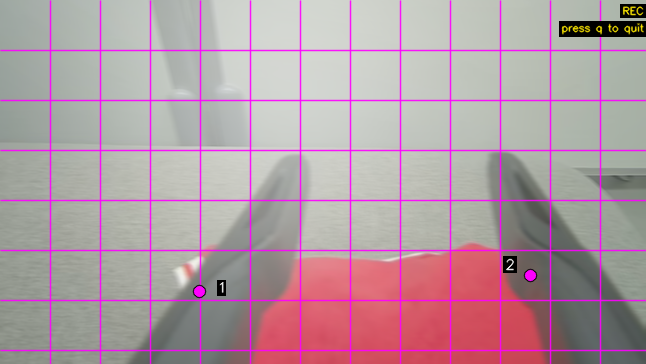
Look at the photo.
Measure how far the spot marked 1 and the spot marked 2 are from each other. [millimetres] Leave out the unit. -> 56
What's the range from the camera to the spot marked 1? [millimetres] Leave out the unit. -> 77
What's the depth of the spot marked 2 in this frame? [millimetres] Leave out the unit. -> 80
